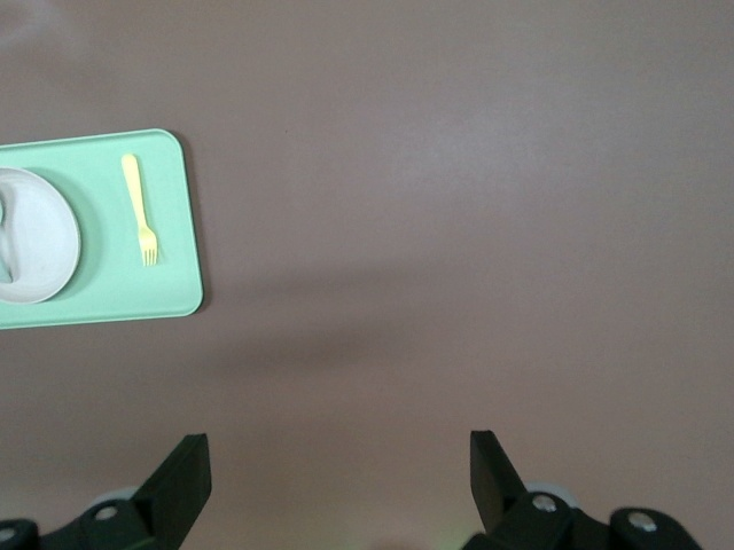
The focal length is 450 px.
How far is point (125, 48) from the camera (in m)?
0.600
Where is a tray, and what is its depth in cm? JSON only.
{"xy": [115, 293], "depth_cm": 65.6}
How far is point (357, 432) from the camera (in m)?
0.666
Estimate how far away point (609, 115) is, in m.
0.569
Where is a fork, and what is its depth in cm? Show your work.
Location: (138, 205)
Endpoints: (128, 153), (153, 265)
Size in pixels = sqrt((153 - 128)^2 + (265 - 153)^2) = 115 px
True size: about 16.1 cm
Depth = focal length * true size / size in pixels = 450 * 16.1 / 115 = 63.0 cm
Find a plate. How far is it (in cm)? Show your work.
Location: (40, 236)
Endpoints: (40, 177), (40, 301)
Size in pixels = 301 - 177 = 124 px
True size: about 18.4 cm
Depth = focal length * true size / size in pixels = 450 * 18.4 / 124 = 66.8 cm
